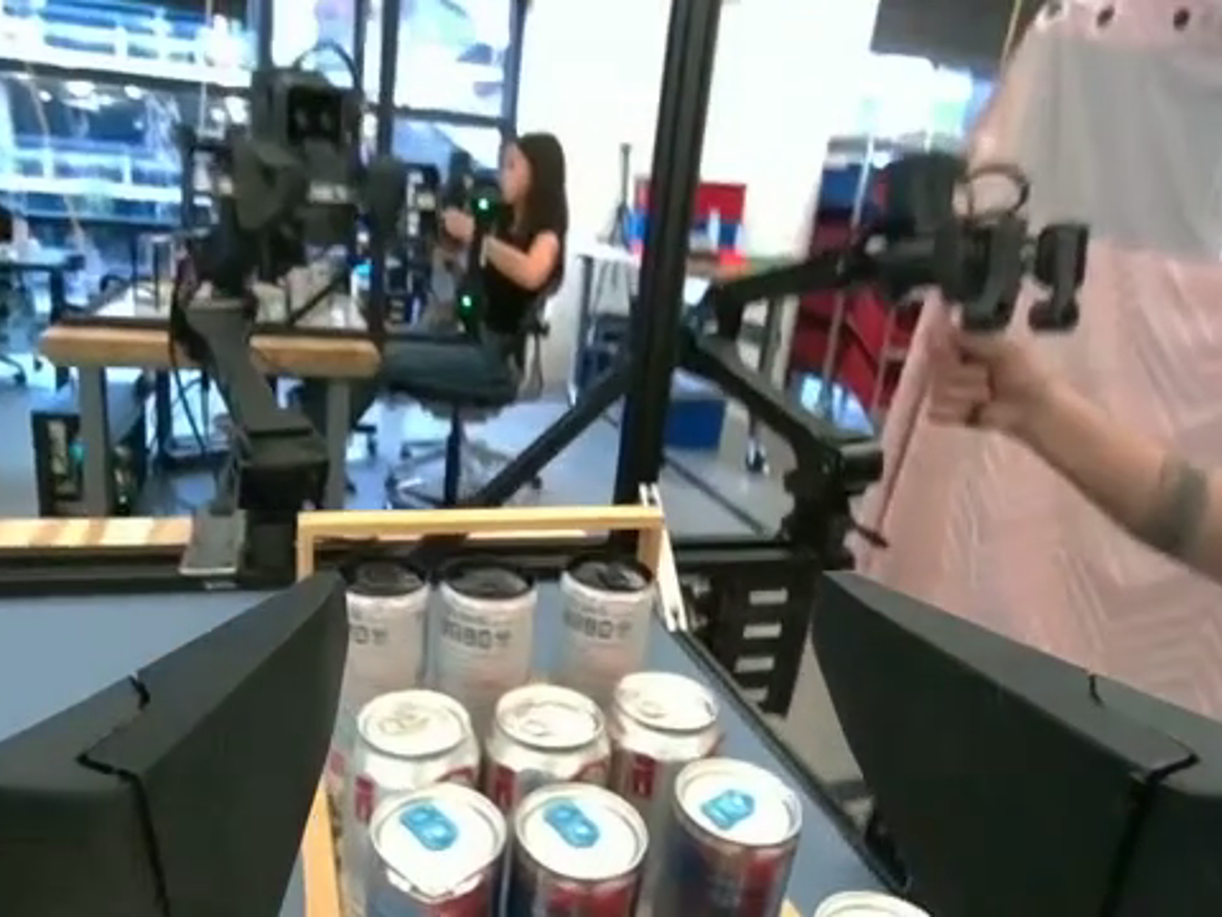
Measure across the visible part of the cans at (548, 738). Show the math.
Actual span ≈ 5.7 cm
Edges: (489, 757), (604, 722)
Span in the image = √((604 − 489)² + (757 − 722)²) = 120 px
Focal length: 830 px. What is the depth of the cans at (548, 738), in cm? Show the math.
Depth = focal length × actual span ÷ span in the image = 830 × 5.7 ÷ 120 = 39.4 cm
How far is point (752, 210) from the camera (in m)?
3.037
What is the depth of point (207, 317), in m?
0.762
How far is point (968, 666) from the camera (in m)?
0.075
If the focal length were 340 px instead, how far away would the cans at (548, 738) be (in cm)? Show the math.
Depth = focal length × actual span ÷ span in the image = 340 × 5.7 ÷ 120 = 16.1 cm
